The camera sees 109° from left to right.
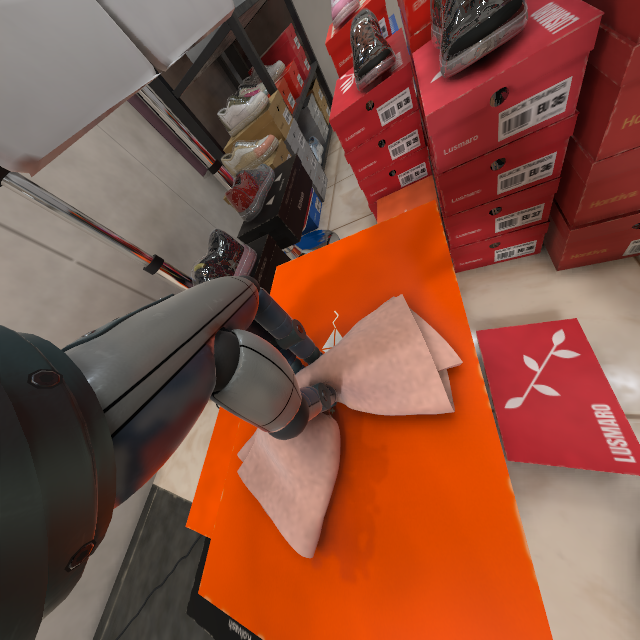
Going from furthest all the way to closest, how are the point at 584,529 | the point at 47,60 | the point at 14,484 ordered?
1. the point at 584,529
2. the point at 47,60
3. the point at 14,484

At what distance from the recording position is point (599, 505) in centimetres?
35.4

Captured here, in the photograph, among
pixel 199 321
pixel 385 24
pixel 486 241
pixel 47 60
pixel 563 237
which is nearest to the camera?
pixel 199 321

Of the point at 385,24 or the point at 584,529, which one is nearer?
the point at 584,529

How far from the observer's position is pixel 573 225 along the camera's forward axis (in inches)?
16.90

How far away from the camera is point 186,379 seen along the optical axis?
61mm

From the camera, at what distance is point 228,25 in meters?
0.91

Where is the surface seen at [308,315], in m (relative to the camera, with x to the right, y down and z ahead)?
(-0.012, -0.005, 0.233)

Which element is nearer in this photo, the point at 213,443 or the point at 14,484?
the point at 14,484

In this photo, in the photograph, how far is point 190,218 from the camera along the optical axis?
1.28 meters

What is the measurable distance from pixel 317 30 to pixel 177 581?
9.459 ft

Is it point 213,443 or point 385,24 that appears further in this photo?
point 385,24

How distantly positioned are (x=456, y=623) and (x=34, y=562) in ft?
0.50

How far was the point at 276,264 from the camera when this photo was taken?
0.63 meters

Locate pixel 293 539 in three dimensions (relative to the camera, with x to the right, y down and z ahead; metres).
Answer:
(-0.015, 0.125, 0.129)

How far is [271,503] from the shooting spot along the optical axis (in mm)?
146

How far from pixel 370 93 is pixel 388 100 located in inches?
2.06

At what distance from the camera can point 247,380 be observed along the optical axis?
79 mm

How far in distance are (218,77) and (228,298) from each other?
2439 mm

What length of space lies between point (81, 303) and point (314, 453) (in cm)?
115.6

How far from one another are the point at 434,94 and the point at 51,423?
56.6 centimetres

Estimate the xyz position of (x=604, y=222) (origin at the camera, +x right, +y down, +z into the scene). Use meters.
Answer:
(0.514, -0.176, 0.409)

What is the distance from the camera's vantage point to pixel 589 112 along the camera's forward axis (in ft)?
1.08
